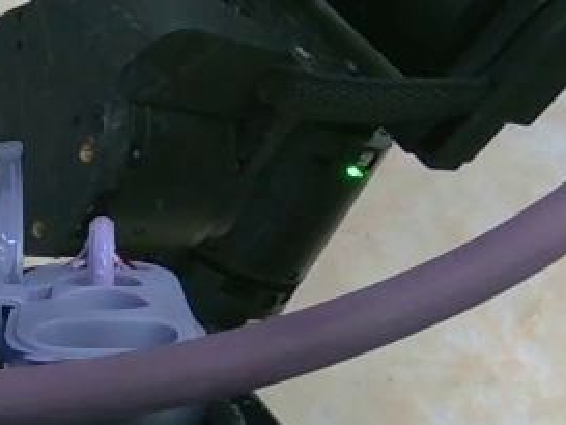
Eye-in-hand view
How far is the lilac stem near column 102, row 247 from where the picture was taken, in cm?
13.9
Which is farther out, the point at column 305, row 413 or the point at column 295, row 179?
point at column 305, row 413
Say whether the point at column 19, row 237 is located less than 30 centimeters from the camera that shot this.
yes
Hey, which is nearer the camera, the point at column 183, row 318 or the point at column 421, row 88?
point at column 183, row 318
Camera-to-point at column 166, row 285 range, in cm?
13.6
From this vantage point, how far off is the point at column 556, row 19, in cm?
21.4
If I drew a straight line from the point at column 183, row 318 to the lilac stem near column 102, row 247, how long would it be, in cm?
2.3
